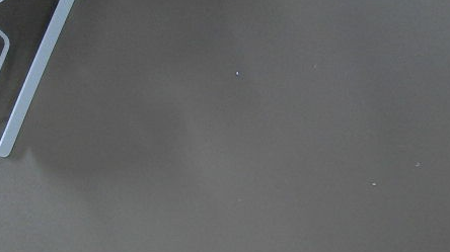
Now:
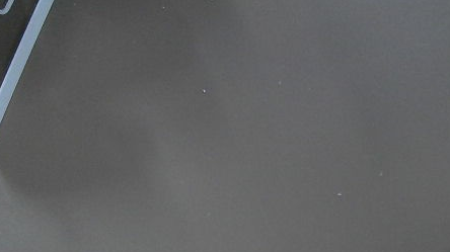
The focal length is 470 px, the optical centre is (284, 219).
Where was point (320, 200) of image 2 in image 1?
[355, 190]
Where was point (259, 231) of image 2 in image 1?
[292, 219]
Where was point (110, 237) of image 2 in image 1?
[140, 220]
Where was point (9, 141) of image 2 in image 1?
[40, 119]
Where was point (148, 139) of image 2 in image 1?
[180, 121]
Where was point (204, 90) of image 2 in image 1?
[238, 72]
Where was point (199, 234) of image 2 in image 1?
[230, 220]
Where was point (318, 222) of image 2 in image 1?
[352, 212]
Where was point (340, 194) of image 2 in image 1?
[375, 184]
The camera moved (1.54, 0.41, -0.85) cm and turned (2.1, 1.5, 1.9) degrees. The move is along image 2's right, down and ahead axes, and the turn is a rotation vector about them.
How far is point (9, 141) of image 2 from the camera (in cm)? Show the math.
Same point in image 1: (40, 119)
Lens distortion: small
Corrected for the turn = (40, 119) rotated by (-2.1, -1.5, -1.9) degrees = (23, 144)
Parallax in x = 23 - 9 = 14 px
Pixels from centre = 23 - 284 = -261 px
Depth = (focal length * move right - pixels from centre * move ahead) / parallax = (470 * 1.54 - (-261) * (-0.85)) / 14 = (723.8 - 221.85) / 14 = 501.95 / 14 = 35.9 cm
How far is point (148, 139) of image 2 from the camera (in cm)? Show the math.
Same point in image 1: (180, 121)
Lens distortion: small
Corrected for the turn = (180, 121) rotated by (-2.1, -1.5, -1.9) degrees = (165, 142)
Parallax in x = 165 - 148 = 17 px
Pixels from centre = 165 - 284 = -119 px
Depth = (focal length * move right - pixels from centre * move ahead) / parallax = (470 * 1.54 - (-119) * (-0.85)) / 17 = (723.8 - 101.15) / 17 = 622.65 / 17 = 36.6 cm
